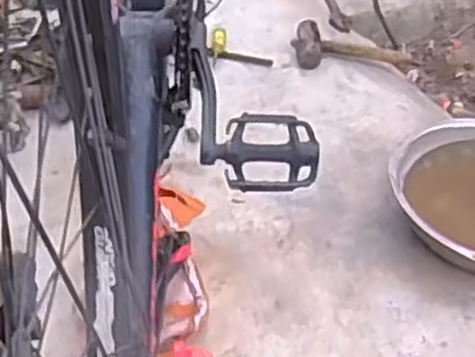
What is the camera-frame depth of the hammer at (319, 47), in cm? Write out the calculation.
Edges: (298, 23), (413, 64)
True size across the line of sight: about 29.6 cm
Size in pixels = sqrt((413 - 298)^2 + (64 - 23)^2) = 122 px
Focal length: about 730 px
Depth = focal length * true size / size in pixels = 730 * 29.6 / 122 = 177.1 cm
